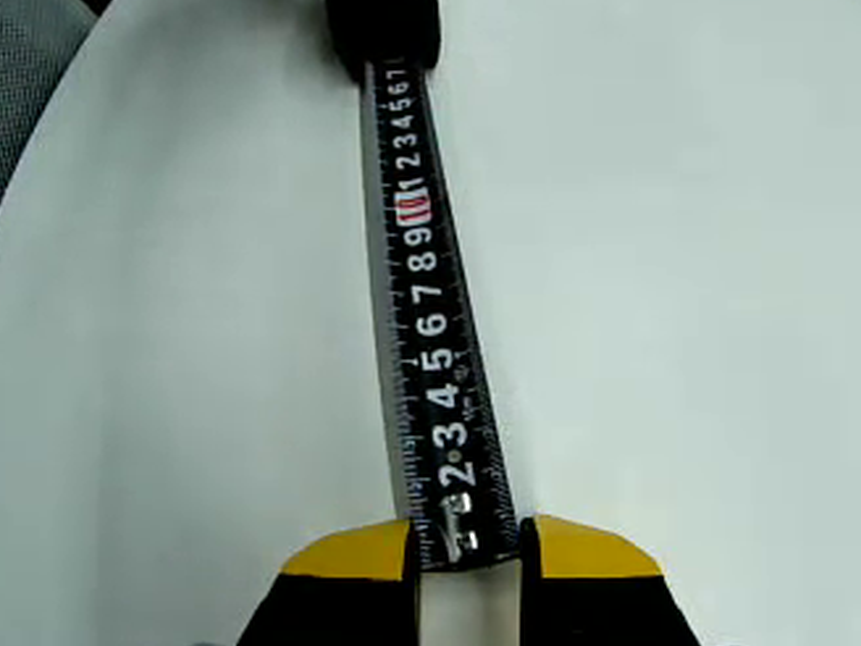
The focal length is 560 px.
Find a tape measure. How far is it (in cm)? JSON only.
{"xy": [447, 445], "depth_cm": 12.6}
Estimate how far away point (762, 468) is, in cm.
12.9
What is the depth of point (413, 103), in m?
0.197
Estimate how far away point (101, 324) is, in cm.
15.4
